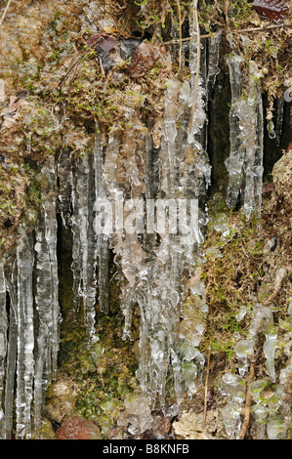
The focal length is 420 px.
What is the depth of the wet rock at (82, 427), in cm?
246.9
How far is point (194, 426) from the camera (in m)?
2.367
